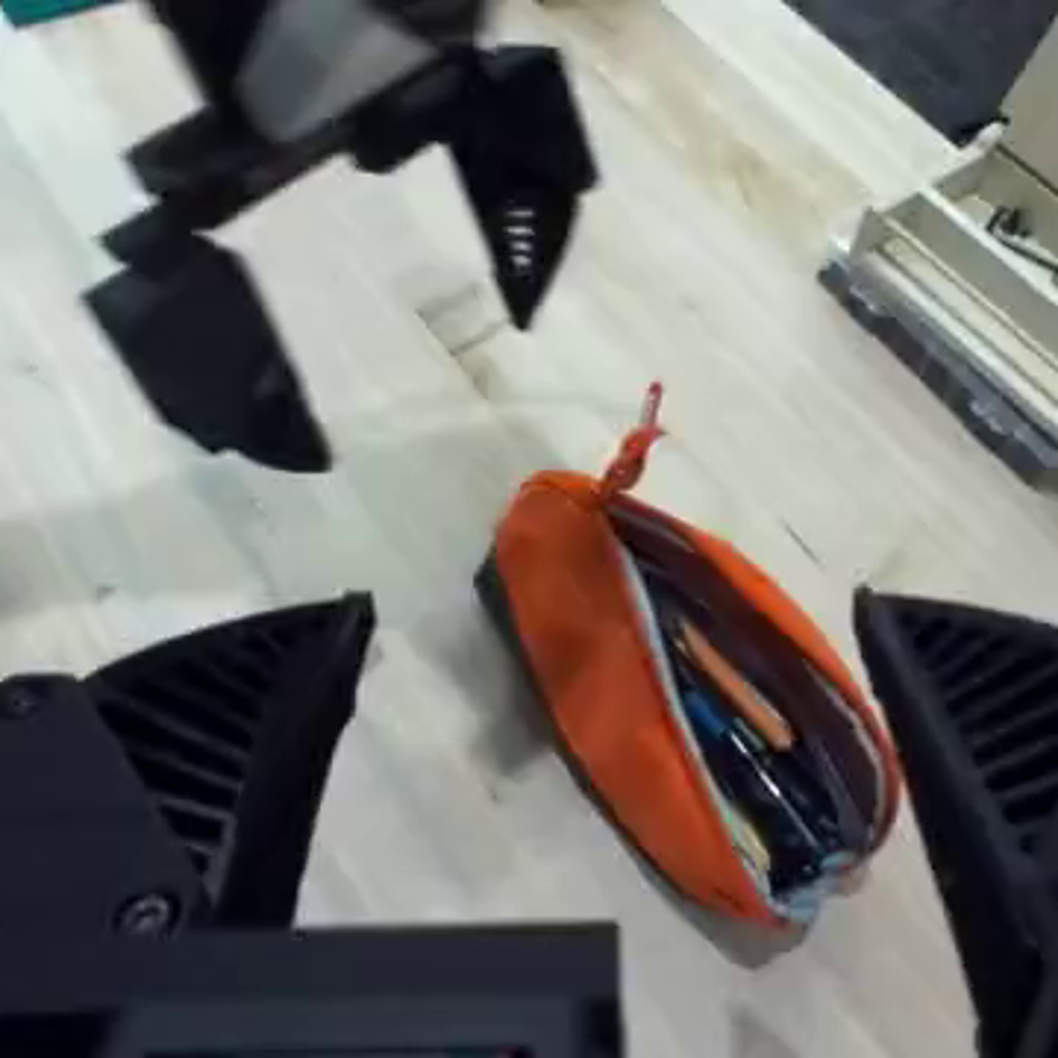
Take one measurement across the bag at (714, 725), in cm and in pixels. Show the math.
Actual size ≈ 21.7 cm
Endpoints: (545, 473), (827, 893)
Apparent size = √((827 - 545)² + (893 - 473)²) = 506 px
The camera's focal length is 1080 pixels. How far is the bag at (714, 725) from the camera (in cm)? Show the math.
Distance = focal length × actual size / apparent size = 1080 × 21.7 / 506 = 46.3 cm
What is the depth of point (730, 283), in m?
0.675
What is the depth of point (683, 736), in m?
0.440
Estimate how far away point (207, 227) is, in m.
0.329
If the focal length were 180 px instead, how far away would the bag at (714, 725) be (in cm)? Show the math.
Distance = focal length × actual size / apparent size = 180 × 21.7 / 506 = 7.7 cm
